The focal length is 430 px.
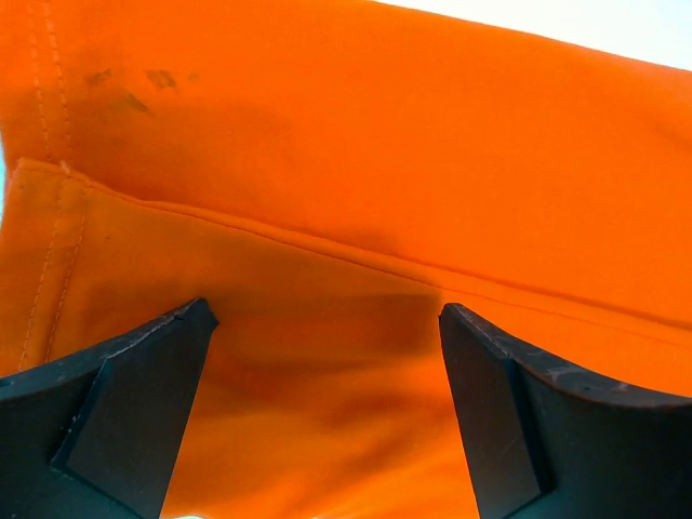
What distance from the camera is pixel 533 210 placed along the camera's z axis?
0.16m

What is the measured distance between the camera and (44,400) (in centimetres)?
6.9

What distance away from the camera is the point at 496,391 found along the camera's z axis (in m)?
0.10

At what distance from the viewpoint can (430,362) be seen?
15.7cm

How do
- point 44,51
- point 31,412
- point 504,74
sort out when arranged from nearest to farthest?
point 31,412 → point 44,51 → point 504,74

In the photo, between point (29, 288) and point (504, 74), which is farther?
point (504, 74)

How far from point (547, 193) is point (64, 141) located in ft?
0.56

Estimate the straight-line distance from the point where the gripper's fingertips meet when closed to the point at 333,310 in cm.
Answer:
0.4

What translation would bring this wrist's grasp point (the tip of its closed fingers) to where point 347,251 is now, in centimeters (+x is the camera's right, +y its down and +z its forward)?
(0.9, -2.1, 0.2)

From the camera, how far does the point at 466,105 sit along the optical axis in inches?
6.11

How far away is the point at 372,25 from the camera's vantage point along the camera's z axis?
147mm

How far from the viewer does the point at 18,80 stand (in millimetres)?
130

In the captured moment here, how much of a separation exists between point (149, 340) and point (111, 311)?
1.73 inches

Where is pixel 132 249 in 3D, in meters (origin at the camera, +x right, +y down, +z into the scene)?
(-0.068, -0.005, 0.140)

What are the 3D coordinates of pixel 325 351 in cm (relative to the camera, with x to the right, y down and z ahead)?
(-0.4, 3.2, 15.3)

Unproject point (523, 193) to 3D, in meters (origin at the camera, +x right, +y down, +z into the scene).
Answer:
(0.071, -0.027, 0.161)

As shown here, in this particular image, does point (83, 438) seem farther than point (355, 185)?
No

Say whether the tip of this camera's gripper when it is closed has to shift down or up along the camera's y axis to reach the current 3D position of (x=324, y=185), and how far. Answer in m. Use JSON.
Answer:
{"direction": "up", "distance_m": 0.045}

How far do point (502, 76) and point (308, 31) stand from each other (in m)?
0.07

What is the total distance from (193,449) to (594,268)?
0.17m

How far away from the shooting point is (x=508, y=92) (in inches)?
6.14

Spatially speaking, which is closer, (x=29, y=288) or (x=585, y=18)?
(x=29, y=288)

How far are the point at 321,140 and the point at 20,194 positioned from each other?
98mm

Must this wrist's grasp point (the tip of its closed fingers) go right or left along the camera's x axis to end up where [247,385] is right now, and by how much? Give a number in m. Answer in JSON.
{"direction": "left", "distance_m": 0.027}

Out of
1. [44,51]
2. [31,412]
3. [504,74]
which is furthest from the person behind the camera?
[504,74]

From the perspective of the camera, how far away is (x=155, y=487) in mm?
109

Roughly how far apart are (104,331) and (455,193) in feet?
0.43
